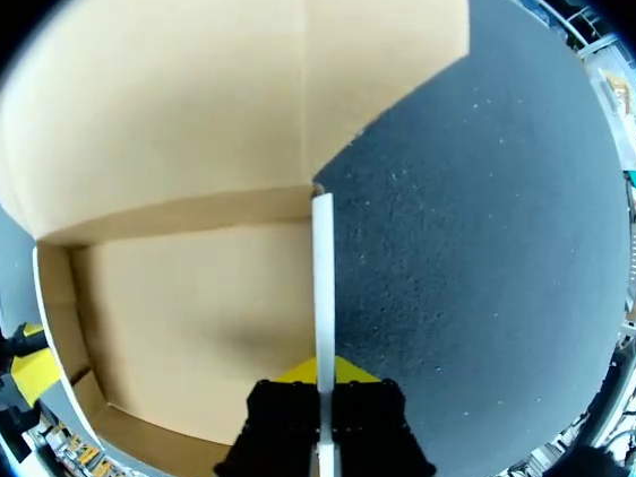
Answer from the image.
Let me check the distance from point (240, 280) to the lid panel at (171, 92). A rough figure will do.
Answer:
Roughly 13 centimetres.
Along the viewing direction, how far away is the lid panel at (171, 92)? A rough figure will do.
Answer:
Approximately 11 centimetres.
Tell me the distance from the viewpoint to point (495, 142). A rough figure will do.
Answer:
11 centimetres from the camera.
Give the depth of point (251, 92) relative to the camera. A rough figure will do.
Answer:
Roughly 10 centimetres from the viewpoint.
